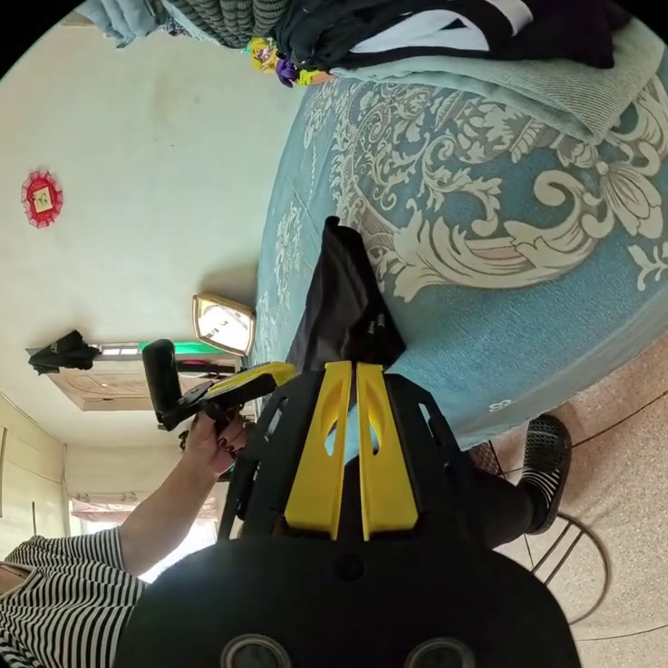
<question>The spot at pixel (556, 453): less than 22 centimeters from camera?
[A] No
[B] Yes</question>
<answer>[A] No</answer>
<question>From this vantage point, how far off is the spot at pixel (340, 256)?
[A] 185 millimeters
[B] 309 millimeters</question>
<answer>[B] 309 millimeters</answer>
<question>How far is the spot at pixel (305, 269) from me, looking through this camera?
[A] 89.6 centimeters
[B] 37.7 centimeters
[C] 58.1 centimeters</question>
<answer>[C] 58.1 centimeters</answer>
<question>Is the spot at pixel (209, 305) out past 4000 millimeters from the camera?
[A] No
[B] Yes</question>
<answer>[A] No</answer>
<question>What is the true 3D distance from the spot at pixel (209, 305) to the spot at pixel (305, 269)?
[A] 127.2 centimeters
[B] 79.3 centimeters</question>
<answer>[A] 127.2 centimeters</answer>
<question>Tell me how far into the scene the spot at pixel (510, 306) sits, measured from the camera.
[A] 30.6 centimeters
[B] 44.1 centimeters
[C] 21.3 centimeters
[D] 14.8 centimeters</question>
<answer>[D] 14.8 centimeters</answer>
